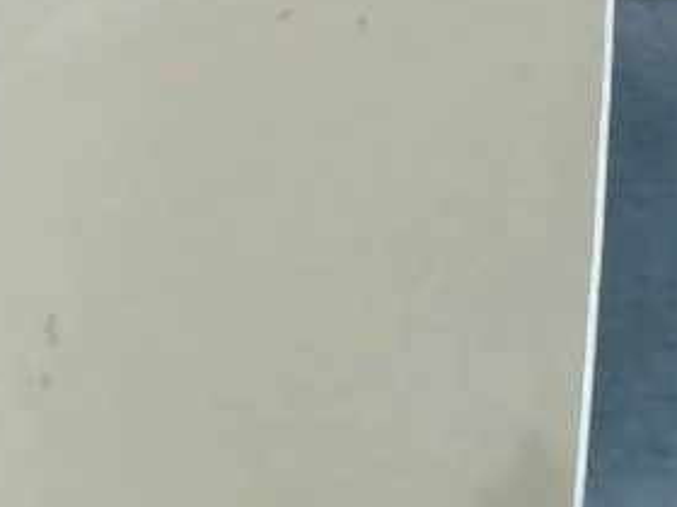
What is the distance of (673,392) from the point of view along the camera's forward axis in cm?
110.9

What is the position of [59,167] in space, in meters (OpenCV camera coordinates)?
(-0.124, -0.040, 0.377)

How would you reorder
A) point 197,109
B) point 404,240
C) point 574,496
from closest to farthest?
point 574,496
point 404,240
point 197,109

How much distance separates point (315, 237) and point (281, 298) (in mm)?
27

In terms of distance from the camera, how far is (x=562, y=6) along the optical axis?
1.078 feet

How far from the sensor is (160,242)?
0.358 metres

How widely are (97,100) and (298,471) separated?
18.3 centimetres

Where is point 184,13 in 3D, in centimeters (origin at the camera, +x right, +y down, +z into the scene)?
(-6.8, -10.5, 37.1)

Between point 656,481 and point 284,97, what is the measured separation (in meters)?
0.944

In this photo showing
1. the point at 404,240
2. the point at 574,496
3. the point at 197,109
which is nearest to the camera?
the point at 574,496

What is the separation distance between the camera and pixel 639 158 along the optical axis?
116.5cm

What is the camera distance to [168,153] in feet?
1.191

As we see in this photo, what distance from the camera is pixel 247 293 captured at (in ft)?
1.133

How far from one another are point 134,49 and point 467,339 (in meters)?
0.193

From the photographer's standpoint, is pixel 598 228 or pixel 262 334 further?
pixel 262 334

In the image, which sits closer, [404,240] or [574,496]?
[574,496]

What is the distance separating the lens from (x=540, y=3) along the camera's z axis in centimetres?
33.1

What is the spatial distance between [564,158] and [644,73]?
952 mm

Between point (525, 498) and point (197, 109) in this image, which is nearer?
point (525, 498)

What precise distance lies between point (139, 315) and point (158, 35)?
12.1 centimetres

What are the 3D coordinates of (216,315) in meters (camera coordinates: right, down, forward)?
(-0.049, 0.024, 0.348)

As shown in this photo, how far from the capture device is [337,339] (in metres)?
0.333

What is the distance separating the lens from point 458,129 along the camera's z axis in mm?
332
